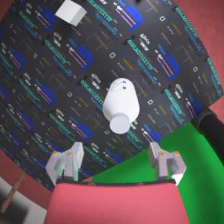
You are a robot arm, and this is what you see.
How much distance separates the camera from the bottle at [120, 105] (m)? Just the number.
0.210
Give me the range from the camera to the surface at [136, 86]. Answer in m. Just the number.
0.347
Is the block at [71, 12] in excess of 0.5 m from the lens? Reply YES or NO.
NO
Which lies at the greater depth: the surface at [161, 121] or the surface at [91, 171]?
surface at [91, 171]
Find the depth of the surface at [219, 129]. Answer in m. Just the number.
0.270
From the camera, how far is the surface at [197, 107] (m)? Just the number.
0.354
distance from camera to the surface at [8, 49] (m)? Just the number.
0.318
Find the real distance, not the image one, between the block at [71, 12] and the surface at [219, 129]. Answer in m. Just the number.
0.476
